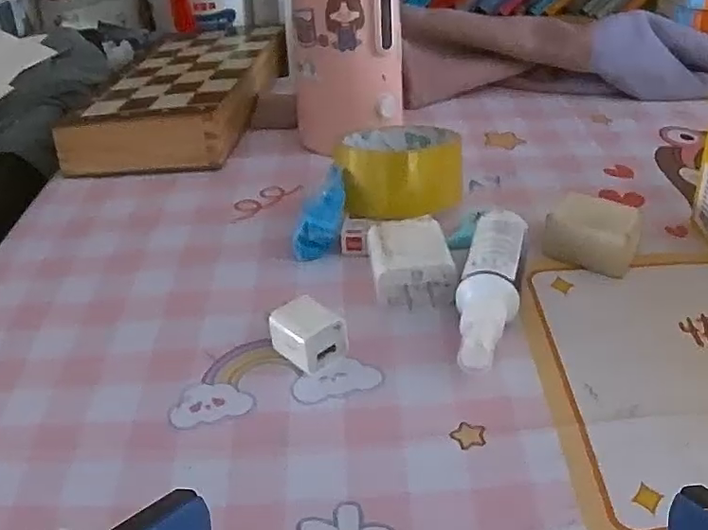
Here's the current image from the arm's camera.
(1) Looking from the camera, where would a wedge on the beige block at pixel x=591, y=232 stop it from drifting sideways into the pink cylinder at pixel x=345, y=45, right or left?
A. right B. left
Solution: B
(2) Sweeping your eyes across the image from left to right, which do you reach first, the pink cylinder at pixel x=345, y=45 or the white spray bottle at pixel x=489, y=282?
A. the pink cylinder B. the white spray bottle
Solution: A
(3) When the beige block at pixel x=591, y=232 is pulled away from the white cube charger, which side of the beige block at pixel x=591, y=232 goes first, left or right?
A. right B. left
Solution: A
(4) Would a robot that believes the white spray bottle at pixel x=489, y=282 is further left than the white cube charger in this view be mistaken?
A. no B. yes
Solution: B
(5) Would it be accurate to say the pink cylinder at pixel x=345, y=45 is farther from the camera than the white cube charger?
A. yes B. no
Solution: A
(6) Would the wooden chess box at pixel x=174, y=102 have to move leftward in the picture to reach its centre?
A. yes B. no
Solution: B
